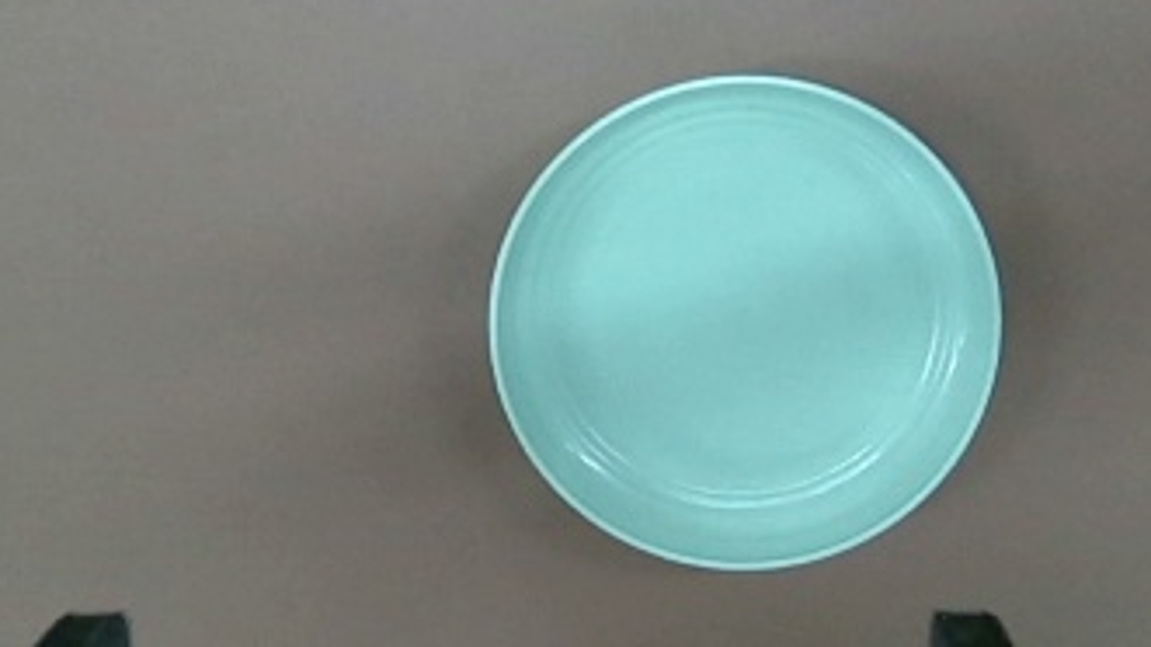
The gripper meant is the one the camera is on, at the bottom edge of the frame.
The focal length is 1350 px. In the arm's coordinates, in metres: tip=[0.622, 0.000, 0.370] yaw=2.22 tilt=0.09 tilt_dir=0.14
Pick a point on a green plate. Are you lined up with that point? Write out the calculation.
Green plate: at (742, 283)
Where the gripper would land: (636, 130)
Offset right in the picture ≈ 0.042 m
Offset up in the picture ≈ -0.064 m
Picture right, in the arm's axes = (cos(yaw), sin(yaw)) = (cos(2.22), sin(2.22)) = (-0.605, 0.797)
Picture up, in the arm's axes = (-sin(yaw), cos(yaw)) = (-0.797, -0.605)
Move = offset right × picture right + offset up × picture up = 0.042 × (-0.605, 0.797) + (-0.064) × (-0.797, -0.605) = (0.026, 0.072) m
Goal = tip + move = (0.622, 0.000) + (0.026, 0.072) = (0.648, 0.072) m
Distance to move = √(0.026² + 0.072²) = 0.077 m
Lined up (within 0.02 m)? 0.077 ≥ 0.02, so no
